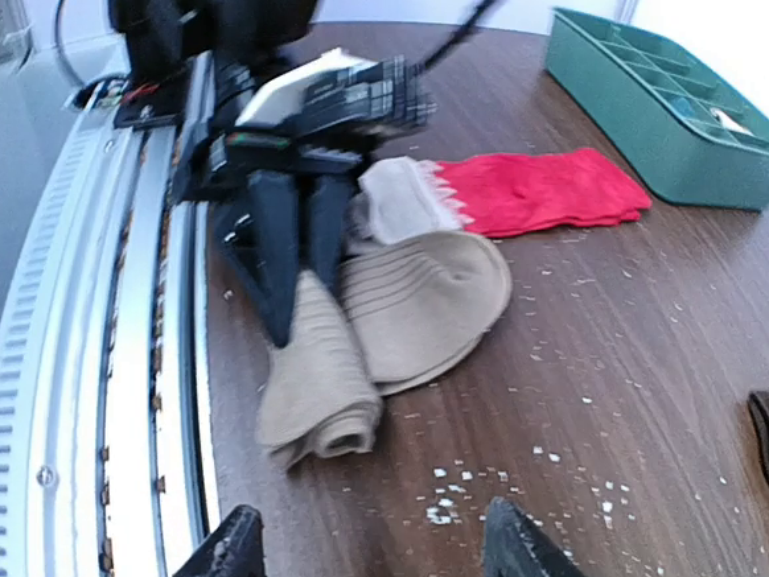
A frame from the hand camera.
The lateral correction needed for the tan ribbed sock at [323, 406] is to the left.
Only counting the approach direction, the tan ribbed sock at [323, 406] is forward of the fingertip plane by 7.5 cm.
